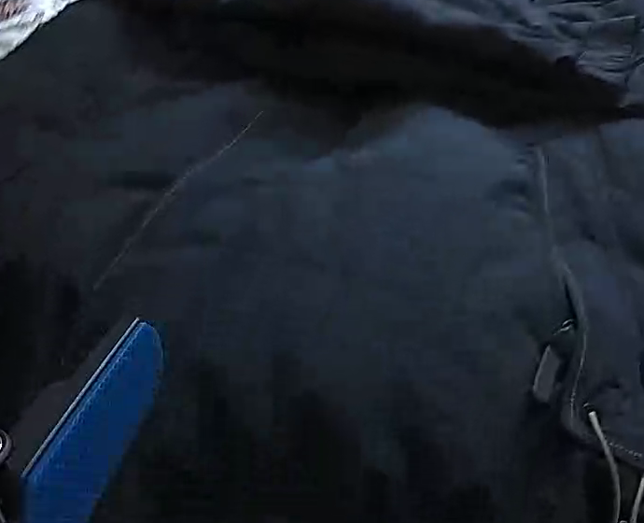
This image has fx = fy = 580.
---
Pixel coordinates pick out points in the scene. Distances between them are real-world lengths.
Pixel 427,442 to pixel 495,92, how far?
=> Approximately 0.250 m.
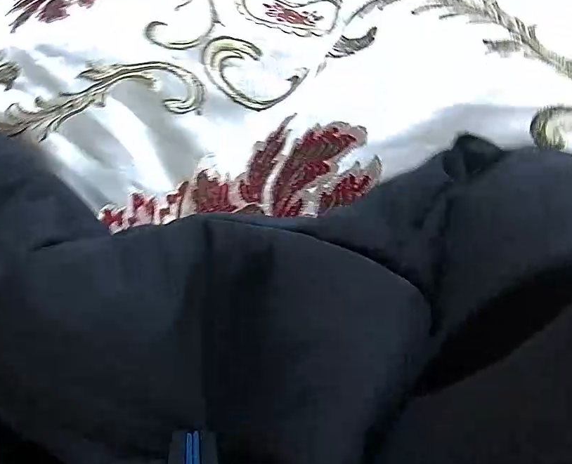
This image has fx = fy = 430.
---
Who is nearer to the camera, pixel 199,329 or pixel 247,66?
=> Looks like pixel 199,329.
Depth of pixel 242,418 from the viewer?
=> Somewhere near 0.098 m.
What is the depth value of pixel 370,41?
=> Around 0.197 m.
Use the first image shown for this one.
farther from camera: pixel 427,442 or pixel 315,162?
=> Pixel 315,162 lies farther out.
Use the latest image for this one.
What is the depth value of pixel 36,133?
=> It's 0.202 m away.
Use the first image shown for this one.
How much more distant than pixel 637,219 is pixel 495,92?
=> Pixel 495,92 is 0.085 m farther back.
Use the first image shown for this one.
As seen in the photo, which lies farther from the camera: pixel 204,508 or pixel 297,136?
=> Pixel 297,136 lies farther out.
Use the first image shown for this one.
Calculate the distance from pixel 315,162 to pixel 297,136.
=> ~0.072 m
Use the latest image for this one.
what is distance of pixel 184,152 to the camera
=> About 0.204 m.
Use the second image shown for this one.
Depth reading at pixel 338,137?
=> That's 0.170 m.
